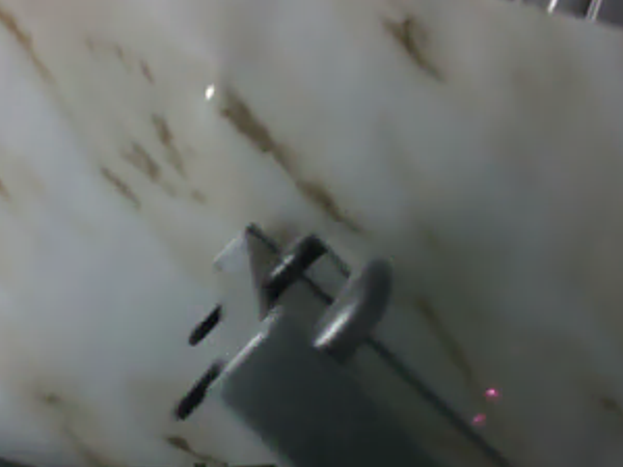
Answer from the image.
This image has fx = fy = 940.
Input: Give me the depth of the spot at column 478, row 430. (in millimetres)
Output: 531 mm.
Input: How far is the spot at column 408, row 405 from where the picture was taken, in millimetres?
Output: About 525 mm from the camera.
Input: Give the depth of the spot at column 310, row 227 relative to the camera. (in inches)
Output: Close to 20.0 in.
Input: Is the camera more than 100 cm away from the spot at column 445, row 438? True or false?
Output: false
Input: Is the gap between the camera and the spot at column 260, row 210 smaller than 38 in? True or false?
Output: true
